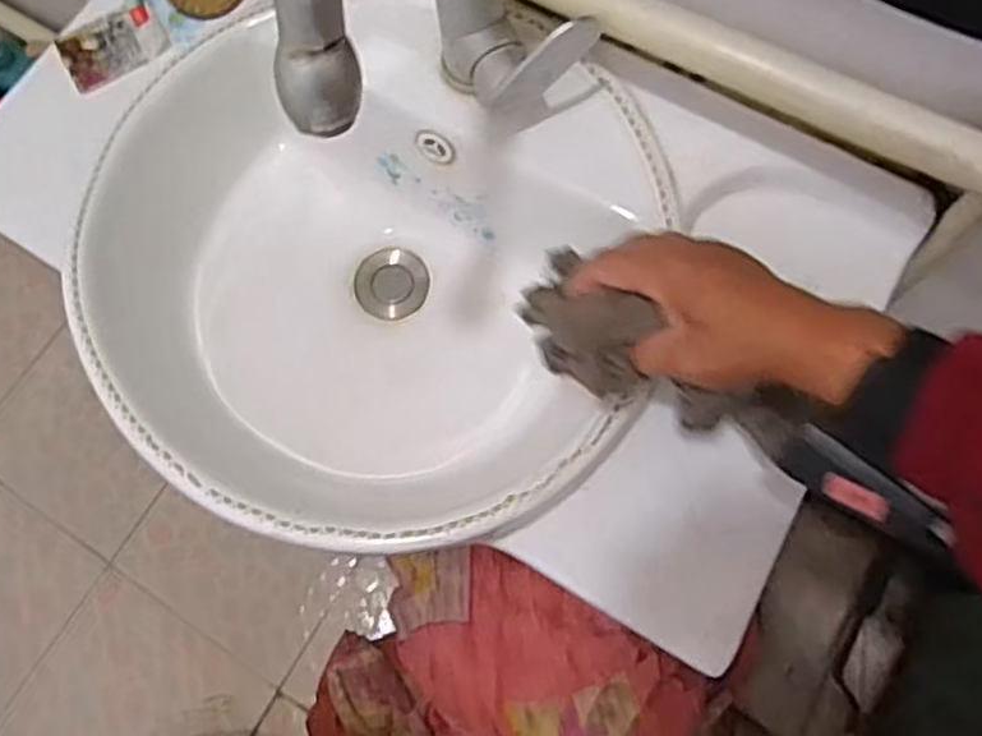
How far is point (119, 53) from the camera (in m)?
0.70
